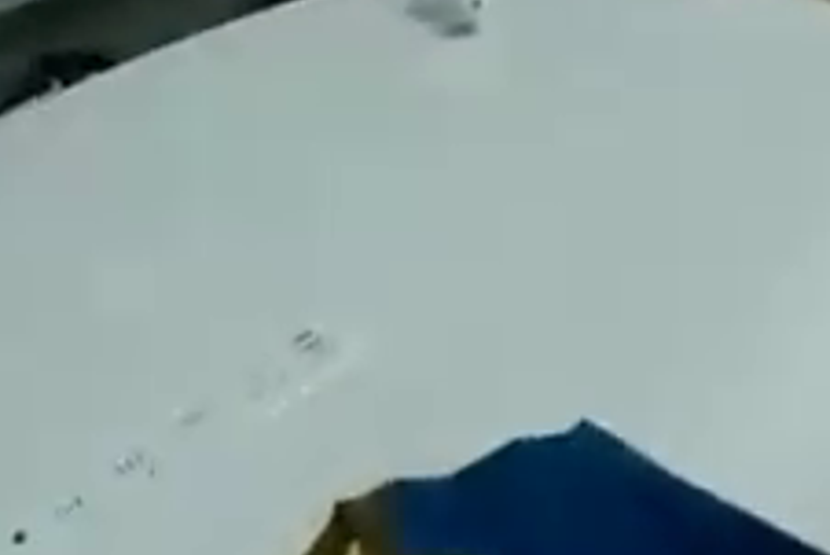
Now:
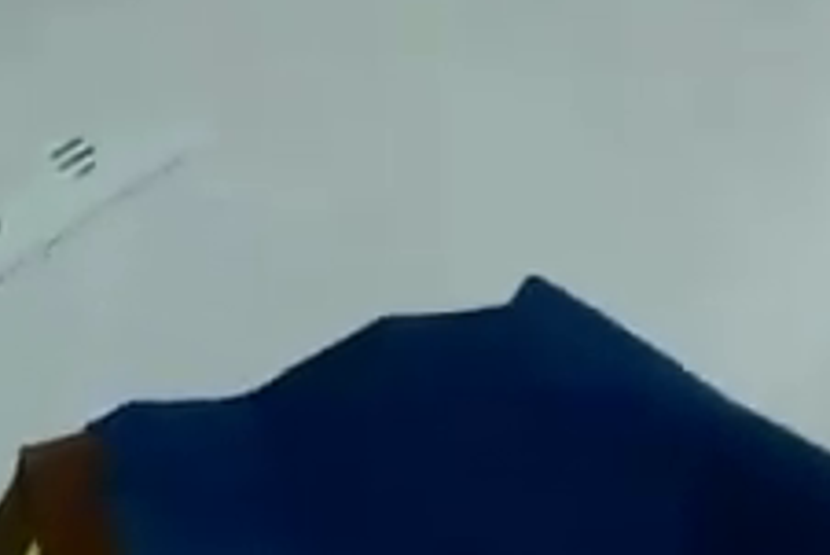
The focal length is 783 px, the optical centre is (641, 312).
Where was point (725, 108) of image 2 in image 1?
[686, 313]
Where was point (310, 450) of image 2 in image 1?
[488, 497]
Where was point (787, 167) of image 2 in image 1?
[719, 349]
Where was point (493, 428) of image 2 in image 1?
[570, 486]
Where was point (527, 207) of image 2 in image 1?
[578, 380]
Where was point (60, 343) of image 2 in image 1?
[339, 451]
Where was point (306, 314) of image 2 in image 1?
[473, 436]
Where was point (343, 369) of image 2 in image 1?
[499, 462]
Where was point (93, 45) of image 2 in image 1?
[289, 259]
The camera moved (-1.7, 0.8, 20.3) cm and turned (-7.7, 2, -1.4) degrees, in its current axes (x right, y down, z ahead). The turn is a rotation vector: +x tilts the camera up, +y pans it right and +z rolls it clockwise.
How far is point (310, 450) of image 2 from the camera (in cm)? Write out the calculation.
Same point in image 1: (488, 497)
Lens distortion: too large to triangulate
Estimated depth ≈ 14.3 cm
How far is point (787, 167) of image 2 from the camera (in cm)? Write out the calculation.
Same point in image 1: (719, 349)
Lens distortion: small
Corrected for the turn = (719, 349) rotated by (7.7, -2, 1.4) degrees = (692, 245)
Shift in x = 692 - 787 = -95 px
Pixels from centre = 692 - 641 = 51 px
Depth = (focal length · move right - pixels from centre · move ahead) / shift = (783 · (-1.7) - 51 · 20.3) / (-95) = (-1331.1 - 1035.3) / (-95) = -2366.4 / (-95) = 24.9 cm
